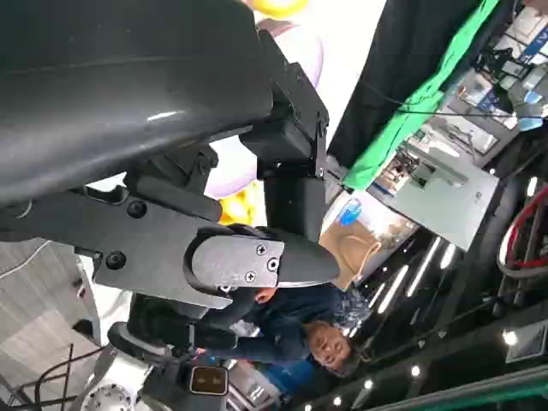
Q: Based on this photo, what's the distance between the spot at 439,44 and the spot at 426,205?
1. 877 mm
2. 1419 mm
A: 1
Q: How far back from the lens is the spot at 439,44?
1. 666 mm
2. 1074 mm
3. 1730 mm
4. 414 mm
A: 1
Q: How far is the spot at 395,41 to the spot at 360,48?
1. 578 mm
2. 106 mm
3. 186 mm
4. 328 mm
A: 3
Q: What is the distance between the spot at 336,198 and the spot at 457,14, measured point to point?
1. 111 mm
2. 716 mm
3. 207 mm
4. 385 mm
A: 2
